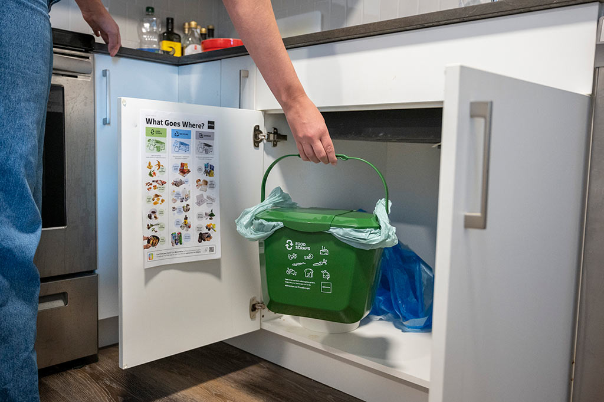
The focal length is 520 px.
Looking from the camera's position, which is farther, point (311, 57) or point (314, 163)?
point (314, 163)

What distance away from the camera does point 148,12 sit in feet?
7.27

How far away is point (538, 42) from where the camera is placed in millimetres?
1058

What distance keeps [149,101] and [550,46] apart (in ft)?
2.92

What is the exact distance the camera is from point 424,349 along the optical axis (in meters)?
1.38

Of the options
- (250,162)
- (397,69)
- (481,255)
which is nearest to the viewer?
(481,255)

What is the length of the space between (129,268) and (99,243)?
18.1 inches

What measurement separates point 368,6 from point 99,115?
3.68ft

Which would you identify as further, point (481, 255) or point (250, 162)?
point (250, 162)

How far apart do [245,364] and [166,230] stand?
57 cm

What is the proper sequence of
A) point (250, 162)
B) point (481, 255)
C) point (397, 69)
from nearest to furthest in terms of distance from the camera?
point (481, 255) → point (397, 69) → point (250, 162)

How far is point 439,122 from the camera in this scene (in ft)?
4.13

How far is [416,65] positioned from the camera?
3.99ft

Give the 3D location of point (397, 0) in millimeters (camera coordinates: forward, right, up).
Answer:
(1968, 366, 763)

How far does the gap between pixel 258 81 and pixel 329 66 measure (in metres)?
0.27

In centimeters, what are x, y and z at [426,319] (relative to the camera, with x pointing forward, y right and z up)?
(154, 37, -35)

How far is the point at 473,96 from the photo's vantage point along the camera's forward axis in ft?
2.58

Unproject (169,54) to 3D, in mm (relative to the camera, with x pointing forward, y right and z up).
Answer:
(2178, -559, 620)

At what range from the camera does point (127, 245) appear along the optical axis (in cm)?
122

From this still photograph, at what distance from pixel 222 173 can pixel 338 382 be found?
2.21 feet

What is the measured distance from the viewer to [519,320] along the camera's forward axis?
98cm

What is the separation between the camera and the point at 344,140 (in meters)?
1.78

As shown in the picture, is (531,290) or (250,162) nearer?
(531,290)
